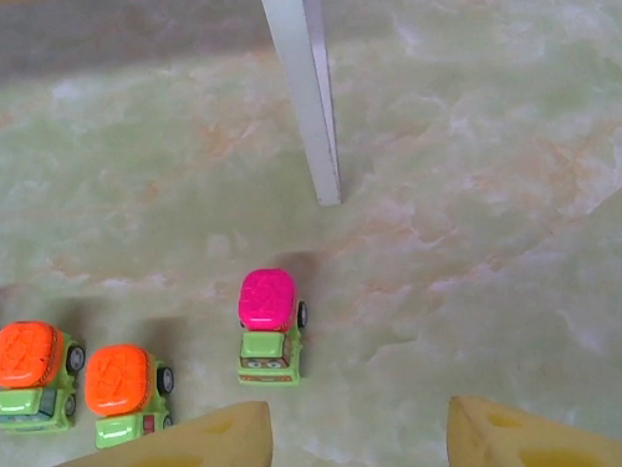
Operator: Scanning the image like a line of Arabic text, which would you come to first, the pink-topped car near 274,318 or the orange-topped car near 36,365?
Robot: the pink-topped car
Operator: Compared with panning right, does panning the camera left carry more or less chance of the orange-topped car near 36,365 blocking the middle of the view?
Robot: more
